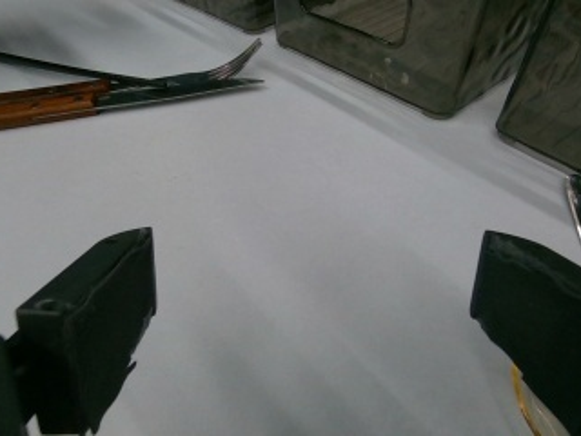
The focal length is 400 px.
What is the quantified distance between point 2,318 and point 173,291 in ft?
0.224

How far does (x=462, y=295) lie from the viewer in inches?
5.94

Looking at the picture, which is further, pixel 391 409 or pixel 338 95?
pixel 338 95

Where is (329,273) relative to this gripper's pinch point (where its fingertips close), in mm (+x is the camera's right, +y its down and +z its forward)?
(12, 16, 47)

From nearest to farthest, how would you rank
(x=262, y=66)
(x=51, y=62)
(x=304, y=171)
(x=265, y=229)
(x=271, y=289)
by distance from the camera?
(x=271, y=289) → (x=265, y=229) → (x=304, y=171) → (x=262, y=66) → (x=51, y=62)

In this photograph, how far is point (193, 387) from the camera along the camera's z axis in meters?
0.131

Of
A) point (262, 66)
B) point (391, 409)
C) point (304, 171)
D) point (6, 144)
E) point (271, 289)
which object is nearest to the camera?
point (391, 409)

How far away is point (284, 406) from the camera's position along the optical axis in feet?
0.415

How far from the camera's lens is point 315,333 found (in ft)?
0.469

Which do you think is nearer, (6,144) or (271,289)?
(271,289)

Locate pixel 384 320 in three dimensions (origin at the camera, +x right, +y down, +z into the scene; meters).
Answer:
(0.034, 0.037, 0.145)

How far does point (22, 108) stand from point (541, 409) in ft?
0.979

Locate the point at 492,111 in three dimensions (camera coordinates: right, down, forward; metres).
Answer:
(0.114, -0.060, 0.226)

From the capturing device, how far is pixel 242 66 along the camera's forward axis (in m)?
0.266

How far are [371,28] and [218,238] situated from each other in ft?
0.490

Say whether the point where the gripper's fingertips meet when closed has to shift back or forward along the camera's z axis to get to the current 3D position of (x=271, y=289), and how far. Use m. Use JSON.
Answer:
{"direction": "forward", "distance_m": 0.043}

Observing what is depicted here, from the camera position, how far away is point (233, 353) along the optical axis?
0.139 m

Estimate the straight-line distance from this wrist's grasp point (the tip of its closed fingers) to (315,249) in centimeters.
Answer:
5.6

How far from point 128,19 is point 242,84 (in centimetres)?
18.1

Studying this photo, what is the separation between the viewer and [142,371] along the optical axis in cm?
13.5

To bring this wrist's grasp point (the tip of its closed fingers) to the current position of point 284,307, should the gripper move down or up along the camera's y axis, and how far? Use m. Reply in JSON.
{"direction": "down", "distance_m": 0.028}

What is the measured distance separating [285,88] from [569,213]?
6.64 inches

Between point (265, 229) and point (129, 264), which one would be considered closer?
point (129, 264)

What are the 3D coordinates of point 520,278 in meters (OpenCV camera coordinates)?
(0.045, 0.012, 0.079)

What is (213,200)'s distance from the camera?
190mm

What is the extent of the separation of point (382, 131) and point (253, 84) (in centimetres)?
9.4

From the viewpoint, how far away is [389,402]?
0.126 metres
